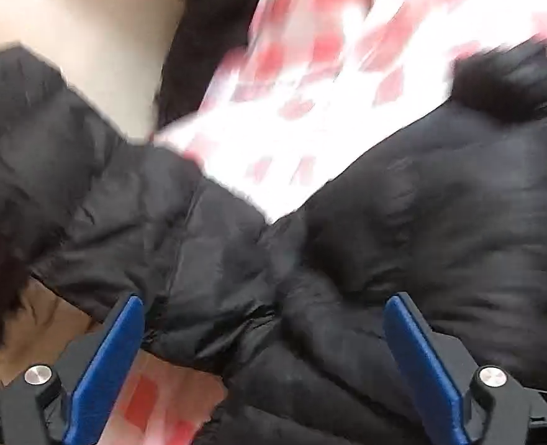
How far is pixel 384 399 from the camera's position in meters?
0.173

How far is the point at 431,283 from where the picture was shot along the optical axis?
0.195m

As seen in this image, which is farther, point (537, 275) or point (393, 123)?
point (393, 123)

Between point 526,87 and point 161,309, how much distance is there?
301mm

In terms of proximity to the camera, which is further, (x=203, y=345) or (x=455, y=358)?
(x=203, y=345)

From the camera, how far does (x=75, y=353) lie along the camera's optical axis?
86 millimetres

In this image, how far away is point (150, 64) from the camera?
899mm

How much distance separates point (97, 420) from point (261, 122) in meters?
0.510

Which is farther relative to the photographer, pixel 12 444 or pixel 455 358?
pixel 455 358

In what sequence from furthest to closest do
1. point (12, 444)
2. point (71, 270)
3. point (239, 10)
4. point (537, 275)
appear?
point (239, 10) → point (71, 270) → point (537, 275) → point (12, 444)

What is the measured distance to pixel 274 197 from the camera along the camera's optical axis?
45.1 cm

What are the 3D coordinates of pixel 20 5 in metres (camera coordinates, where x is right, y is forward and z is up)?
(-0.617, 0.674, 0.523)

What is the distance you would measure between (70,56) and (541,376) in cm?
100.0

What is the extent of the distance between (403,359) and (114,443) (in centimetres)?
37.7

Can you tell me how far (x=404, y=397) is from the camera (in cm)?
16.6

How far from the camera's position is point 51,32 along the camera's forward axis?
2.408 ft

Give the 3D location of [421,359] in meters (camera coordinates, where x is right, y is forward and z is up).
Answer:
(0.038, 0.090, -0.036)

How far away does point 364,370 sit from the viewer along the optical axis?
186 mm

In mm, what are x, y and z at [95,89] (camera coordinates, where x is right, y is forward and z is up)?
(-428, 816, 316)

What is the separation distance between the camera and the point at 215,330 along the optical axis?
0.882ft

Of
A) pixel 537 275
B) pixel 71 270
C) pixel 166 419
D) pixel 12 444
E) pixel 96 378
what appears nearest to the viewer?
pixel 12 444

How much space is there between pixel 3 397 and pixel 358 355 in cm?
16.9

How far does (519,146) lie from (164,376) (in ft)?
1.244
